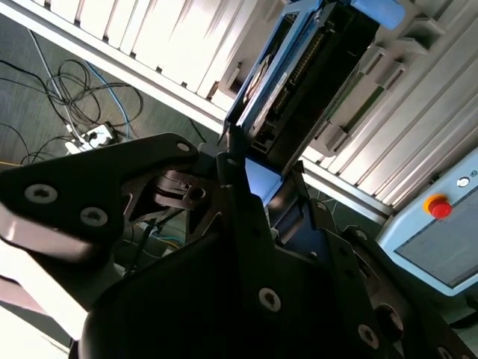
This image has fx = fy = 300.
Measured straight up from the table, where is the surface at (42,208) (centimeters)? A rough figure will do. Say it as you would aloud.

Thirty-eight centimetres

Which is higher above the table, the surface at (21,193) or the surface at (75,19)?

The surface at (21,193)

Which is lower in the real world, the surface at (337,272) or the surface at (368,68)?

The surface at (368,68)

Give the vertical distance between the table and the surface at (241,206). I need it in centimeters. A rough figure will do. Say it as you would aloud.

Thirty-six centimetres

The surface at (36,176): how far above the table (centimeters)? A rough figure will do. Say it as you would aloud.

Thirty-seven centimetres

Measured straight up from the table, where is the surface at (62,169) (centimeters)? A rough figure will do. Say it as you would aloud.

Thirty-seven centimetres

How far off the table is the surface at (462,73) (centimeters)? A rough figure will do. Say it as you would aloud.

Zero centimetres

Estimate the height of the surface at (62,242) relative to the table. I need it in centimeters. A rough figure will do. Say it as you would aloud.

Thirty-nine centimetres

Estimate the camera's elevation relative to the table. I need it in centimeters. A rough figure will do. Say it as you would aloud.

Forty-three centimetres

